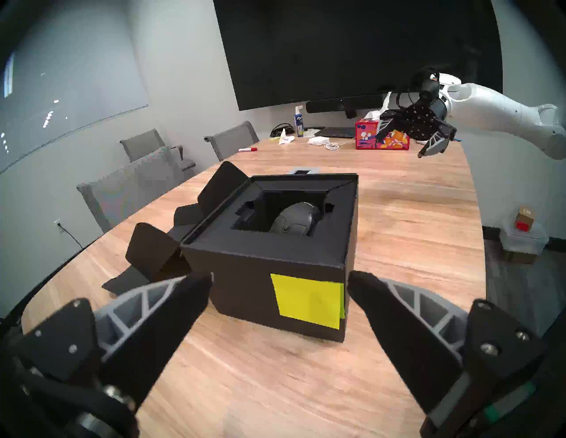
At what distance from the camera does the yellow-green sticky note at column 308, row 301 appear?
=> Depth: 23.7cm.
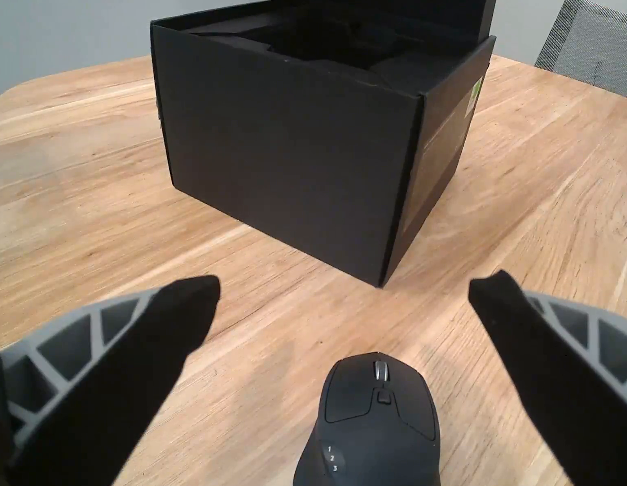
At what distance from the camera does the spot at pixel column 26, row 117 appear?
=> Depth: 46.9cm.
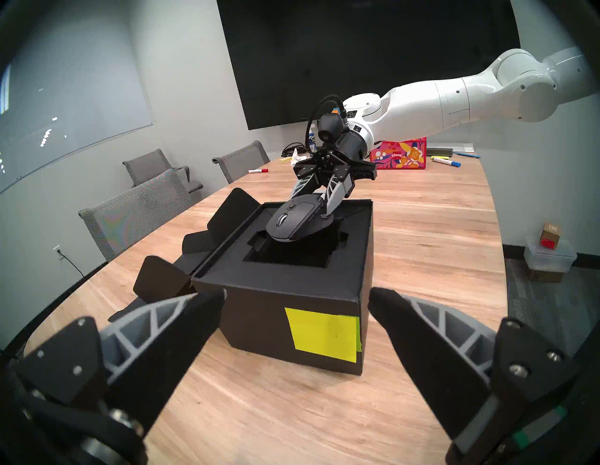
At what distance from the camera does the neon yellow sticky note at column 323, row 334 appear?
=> Depth: 24.8cm.
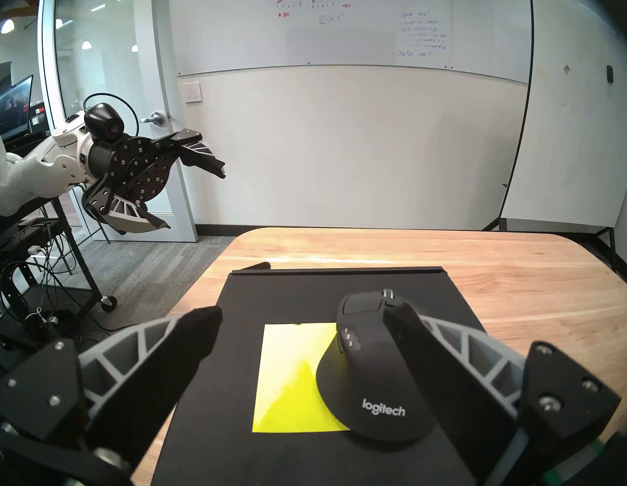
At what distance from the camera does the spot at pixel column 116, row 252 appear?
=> Depth: 191.3cm.
